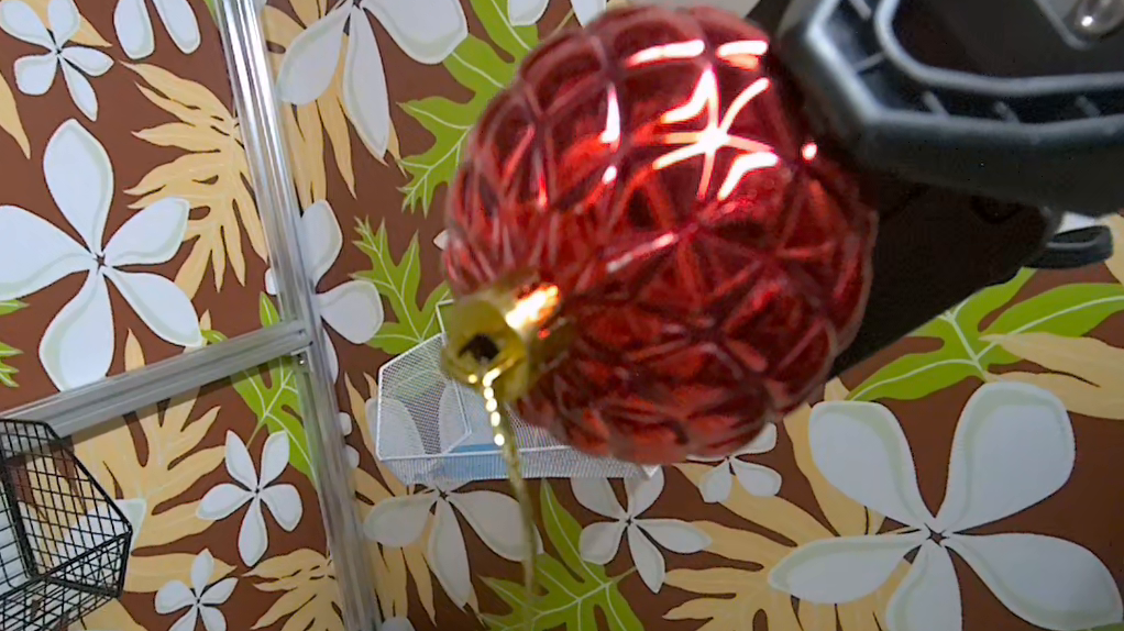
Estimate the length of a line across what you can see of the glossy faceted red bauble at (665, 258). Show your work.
Real size ≈ 4.9 cm
Endpoints: (529, 57), (774, 419)
Apparent size = √((774 − 529)² + (419 − 57)²) = 437 px
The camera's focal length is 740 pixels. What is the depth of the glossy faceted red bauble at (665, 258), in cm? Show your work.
Distance from the camera = focal length × real size / apparent size = 740 × 4.9 / 437 = 8.3 cm
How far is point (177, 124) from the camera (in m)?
0.750
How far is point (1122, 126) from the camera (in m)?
0.095
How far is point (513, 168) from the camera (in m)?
0.083
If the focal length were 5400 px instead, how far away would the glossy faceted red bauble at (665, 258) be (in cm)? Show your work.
Distance from the camera = focal length × real size / apparent size = 5400 × 4.9 / 437 = 60.5 cm
